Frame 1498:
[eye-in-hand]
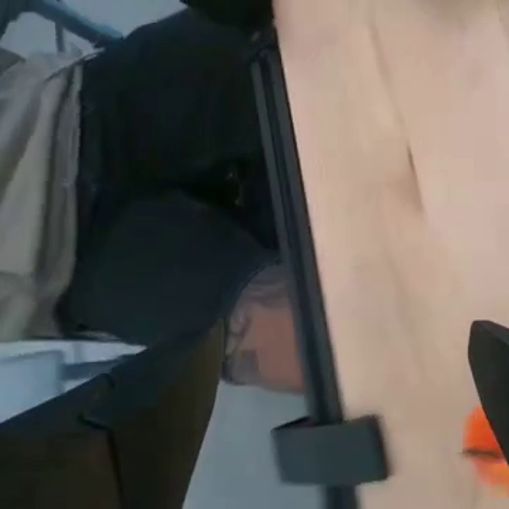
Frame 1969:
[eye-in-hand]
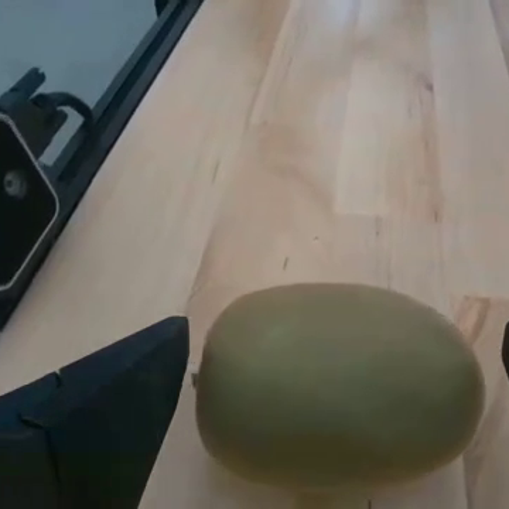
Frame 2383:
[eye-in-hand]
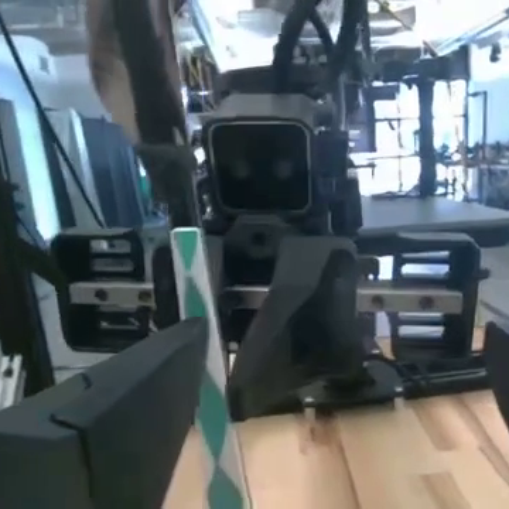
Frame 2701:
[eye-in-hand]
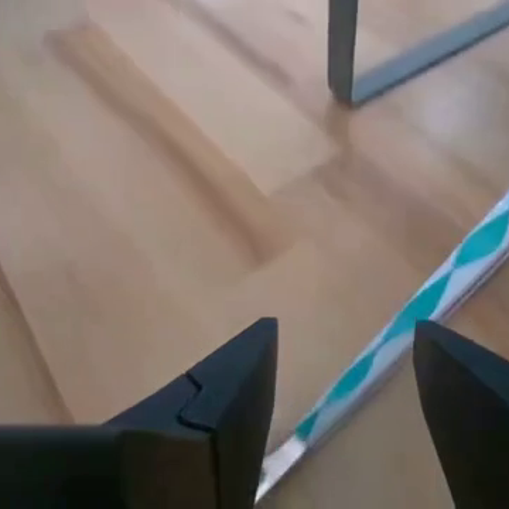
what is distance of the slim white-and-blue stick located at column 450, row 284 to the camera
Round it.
14 cm

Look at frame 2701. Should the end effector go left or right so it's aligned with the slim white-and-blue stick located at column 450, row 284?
right

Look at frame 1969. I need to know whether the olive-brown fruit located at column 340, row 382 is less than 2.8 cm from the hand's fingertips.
yes

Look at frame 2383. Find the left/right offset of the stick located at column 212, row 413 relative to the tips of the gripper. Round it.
left 4 cm

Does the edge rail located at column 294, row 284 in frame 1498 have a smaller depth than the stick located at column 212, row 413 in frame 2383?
no

